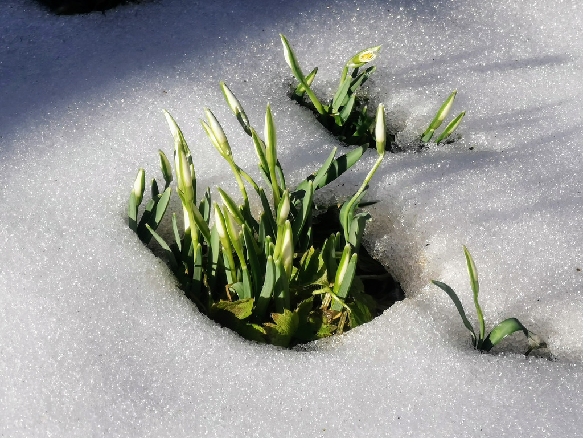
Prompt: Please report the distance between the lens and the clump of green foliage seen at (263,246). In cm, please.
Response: 70.6

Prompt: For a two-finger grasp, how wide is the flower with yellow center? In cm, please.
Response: 1.2

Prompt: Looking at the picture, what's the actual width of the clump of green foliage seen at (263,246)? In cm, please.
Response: 22.0

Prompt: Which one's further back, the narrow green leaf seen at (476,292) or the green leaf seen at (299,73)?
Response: green leaf

